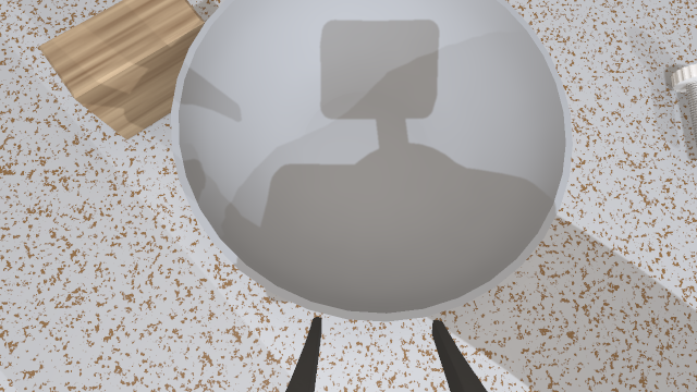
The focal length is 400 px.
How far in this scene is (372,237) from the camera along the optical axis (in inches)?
7.76

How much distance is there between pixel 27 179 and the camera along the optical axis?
19.9 cm

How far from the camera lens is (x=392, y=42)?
0.215 metres

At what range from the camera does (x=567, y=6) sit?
24.5 cm

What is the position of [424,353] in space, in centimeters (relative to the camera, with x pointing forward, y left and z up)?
(19.1, -3.6, -7.6)

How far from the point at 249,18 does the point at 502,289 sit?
181mm

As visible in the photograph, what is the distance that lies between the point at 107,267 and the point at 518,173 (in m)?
0.202

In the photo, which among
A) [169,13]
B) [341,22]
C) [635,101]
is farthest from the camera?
[635,101]

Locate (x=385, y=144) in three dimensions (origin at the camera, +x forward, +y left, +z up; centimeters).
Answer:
(21.1, -2.0, 2.8)

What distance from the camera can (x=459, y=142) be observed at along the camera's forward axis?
0.692 ft

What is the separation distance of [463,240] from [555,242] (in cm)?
5.9

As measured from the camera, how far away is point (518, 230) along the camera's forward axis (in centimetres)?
17.1

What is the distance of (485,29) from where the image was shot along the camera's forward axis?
0.643 ft

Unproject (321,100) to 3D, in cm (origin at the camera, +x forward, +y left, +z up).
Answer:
(21.5, 1.4, 5.2)

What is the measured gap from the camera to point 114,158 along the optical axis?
20.4cm

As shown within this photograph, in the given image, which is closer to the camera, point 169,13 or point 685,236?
point 169,13

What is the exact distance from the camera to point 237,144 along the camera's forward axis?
0.192 metres

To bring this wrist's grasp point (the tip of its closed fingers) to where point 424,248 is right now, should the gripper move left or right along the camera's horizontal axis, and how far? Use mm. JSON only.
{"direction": "right", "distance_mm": 27}

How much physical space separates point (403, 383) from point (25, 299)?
0.595 ft

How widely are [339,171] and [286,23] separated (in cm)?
7.9

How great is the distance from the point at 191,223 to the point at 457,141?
14.4 centimetres

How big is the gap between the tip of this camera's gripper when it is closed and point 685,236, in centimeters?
19.3

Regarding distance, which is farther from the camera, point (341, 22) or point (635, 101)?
point (635, 101)

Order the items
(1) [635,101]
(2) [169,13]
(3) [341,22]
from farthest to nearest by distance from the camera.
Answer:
1. (1) [635,101]
2. (3) [341,22]
3. (2) [169,13]

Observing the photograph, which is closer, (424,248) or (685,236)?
(424,248)

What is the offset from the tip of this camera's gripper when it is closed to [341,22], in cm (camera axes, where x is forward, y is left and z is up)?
(8.2, 1.3, 13.3)
